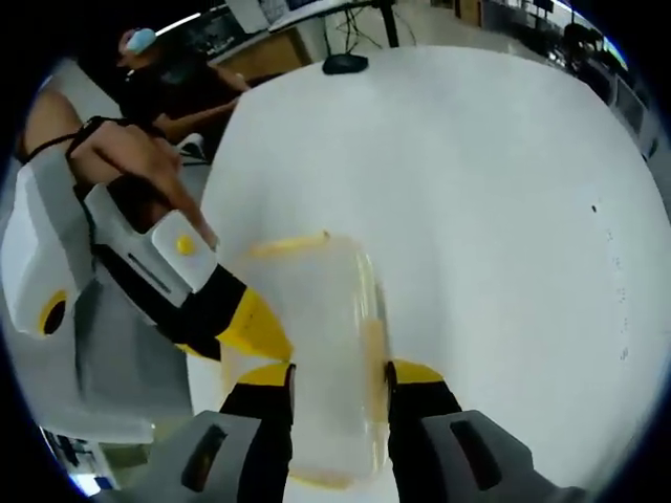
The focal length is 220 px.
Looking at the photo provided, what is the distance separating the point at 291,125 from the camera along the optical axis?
0.307m

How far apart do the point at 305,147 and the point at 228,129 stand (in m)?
0.246

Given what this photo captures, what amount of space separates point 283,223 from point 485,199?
0.226 meters

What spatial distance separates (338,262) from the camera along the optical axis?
21.3 centimetres

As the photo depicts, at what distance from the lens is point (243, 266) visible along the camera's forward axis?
24.4 centimetres

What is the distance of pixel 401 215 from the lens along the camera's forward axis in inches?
8.33

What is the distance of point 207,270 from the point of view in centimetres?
7.7

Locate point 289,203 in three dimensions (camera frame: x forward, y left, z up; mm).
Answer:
(253, 57, 63)

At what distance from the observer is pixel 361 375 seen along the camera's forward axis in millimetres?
175

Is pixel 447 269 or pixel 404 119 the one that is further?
pixel 404 119

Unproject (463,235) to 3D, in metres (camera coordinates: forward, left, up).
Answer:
(0.188, -0.120, 0.021)

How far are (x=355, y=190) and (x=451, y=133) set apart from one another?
0.152m

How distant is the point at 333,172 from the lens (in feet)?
0.818

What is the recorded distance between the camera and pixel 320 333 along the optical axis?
197 mm

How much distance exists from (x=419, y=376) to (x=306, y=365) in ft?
0.442

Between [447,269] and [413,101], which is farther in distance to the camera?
[413,101]

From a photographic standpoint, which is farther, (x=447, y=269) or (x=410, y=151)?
(x=410, y=151)

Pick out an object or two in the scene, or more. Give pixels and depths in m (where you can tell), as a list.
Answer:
- person (178, 73)
- container (315, 314): 0.204 m
